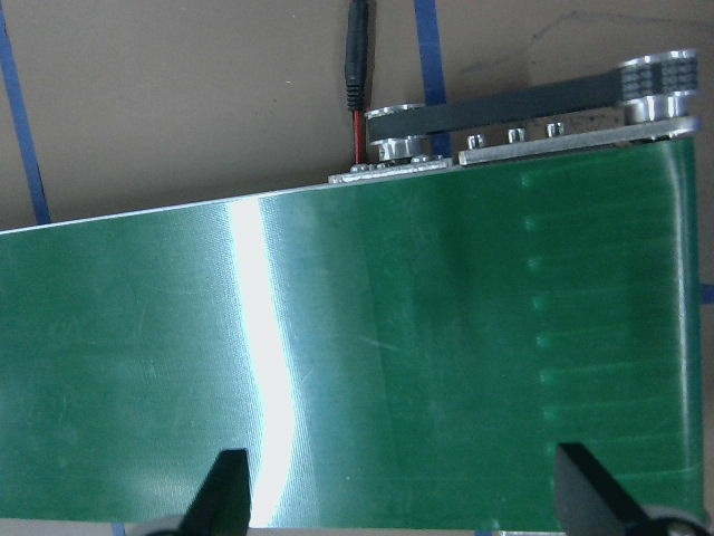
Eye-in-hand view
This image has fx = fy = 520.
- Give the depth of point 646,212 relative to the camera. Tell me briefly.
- Approximately 18.1cm.
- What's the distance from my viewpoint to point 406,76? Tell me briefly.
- 25.5cm, roughly.
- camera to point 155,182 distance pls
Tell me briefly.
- 29.4cm, roughly.
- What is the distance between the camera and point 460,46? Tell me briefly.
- Its depth is about 24.7cm.
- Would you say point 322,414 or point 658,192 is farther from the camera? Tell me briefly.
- Point 322,414 is further.
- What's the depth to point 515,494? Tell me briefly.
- 21.1cm.
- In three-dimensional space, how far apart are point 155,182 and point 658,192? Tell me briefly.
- Best guess: 25.0cm.
